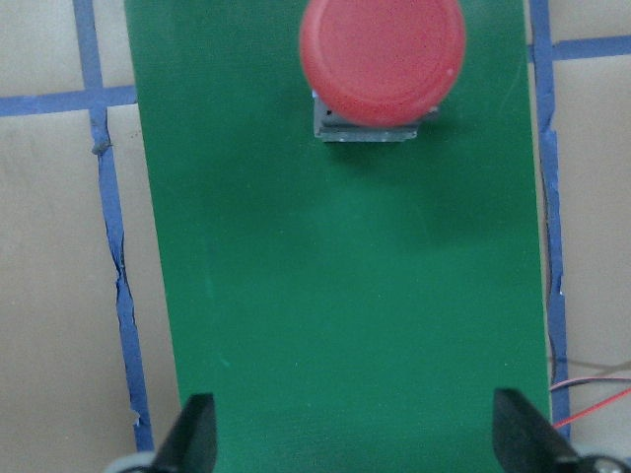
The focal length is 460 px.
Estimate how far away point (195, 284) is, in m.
0.180
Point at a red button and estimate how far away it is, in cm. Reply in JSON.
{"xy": [382, 59], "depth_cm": 12.0}
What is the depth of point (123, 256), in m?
0.252
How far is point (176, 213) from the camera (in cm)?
17.7
